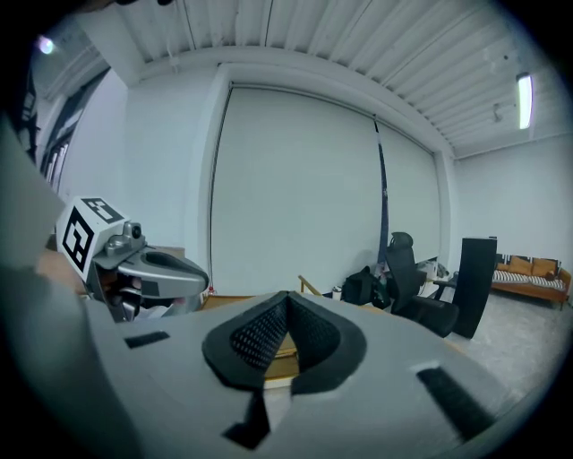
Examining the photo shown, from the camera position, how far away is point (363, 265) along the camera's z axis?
135.5 centimetres

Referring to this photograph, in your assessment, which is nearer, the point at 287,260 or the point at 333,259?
the point at 287,260

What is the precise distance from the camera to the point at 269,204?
3.534 ft

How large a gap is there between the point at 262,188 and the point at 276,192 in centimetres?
11.4

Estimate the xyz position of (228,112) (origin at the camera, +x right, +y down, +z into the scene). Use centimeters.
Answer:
(-56.5, -106.1, 97.4)

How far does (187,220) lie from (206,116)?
31.36 inches

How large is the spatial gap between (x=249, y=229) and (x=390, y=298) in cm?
142.8

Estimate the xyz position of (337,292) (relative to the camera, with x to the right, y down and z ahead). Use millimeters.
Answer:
(443, 618, 1140)

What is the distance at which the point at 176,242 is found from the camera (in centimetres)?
77.1

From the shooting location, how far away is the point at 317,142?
3.853ft

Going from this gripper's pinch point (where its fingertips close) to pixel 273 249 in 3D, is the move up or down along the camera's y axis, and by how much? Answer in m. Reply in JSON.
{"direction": "down", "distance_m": 0.139}

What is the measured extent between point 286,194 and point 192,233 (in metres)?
0.772

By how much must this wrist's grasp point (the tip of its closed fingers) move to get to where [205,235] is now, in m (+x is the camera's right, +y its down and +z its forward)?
(-0.609, 0.014, 0.790)

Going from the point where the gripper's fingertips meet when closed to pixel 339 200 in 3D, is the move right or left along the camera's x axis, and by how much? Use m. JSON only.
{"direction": "right", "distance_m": 0.495}

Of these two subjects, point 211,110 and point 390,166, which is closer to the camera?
point 211,110

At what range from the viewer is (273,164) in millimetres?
1078

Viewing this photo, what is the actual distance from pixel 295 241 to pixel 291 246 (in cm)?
5.5

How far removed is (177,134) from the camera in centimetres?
74.4

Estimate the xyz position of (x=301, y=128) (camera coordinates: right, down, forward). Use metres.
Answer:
(0.115, -0.941, 1.133)

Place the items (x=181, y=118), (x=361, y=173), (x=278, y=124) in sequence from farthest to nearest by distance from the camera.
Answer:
1. (x=361, y=173)
2. (x=278, y=124)
3. (x=181, y=118)

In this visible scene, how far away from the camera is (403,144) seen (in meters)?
1.489

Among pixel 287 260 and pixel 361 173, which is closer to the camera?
pixel 287 260

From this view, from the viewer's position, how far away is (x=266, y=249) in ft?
3.516

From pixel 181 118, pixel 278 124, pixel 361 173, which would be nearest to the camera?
pixel 181 118

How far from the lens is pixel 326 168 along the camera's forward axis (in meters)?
1.202

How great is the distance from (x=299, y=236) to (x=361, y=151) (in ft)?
3.886

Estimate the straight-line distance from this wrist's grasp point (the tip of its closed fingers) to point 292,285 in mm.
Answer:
1124
